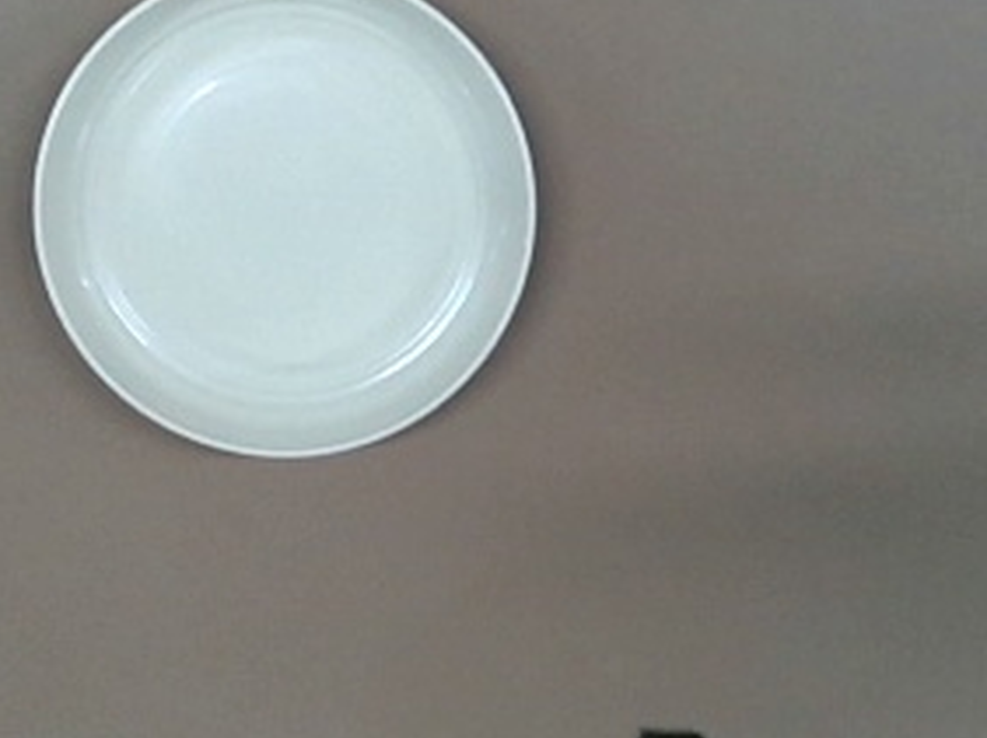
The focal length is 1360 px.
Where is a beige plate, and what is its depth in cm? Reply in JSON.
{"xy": [285, 208], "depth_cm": 55.8}
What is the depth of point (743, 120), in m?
0.554
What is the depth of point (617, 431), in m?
0.575
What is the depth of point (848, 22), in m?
0.547
